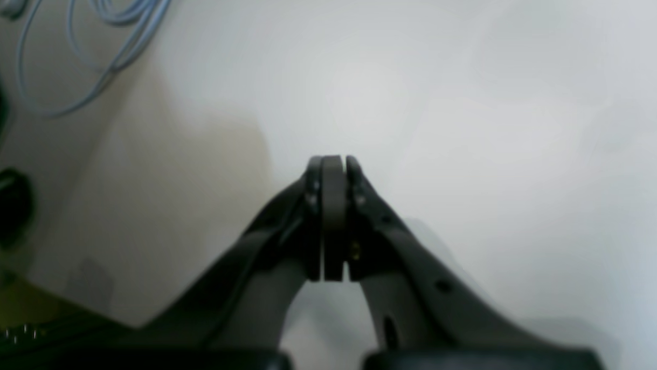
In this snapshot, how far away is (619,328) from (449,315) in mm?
131

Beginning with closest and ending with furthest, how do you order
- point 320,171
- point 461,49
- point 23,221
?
point 320,171 → point 461,49 → point 23,221

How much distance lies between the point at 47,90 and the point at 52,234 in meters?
0.163

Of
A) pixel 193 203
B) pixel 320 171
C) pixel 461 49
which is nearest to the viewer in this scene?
pixel 320 171

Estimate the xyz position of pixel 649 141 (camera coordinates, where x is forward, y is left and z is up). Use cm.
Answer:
(12.5, -14.1, 1.9)

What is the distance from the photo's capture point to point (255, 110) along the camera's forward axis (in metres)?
0.214

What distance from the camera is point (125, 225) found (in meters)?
0.264

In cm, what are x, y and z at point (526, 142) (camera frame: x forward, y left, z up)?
(14.4, -9.9, 2.1)

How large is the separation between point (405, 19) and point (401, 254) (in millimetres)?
158

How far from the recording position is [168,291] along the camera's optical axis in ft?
0.771

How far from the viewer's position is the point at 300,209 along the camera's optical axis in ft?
0.302

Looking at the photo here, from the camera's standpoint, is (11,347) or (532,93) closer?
(532,93)

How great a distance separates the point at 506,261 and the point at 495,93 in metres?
0.086

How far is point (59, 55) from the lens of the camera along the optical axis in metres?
0.325

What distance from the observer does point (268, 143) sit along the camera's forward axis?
20.7cm

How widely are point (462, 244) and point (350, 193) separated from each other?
86mm

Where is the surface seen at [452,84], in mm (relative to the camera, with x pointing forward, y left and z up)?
(161, -68, 55)

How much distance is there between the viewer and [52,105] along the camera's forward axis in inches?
12.81

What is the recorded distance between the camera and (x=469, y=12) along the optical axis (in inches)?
6.31

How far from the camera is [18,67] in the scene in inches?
14.12

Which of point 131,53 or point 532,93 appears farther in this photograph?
point 131,53

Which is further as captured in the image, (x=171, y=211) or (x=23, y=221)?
(x=23, y=221)

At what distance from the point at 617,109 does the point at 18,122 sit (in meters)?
0.558
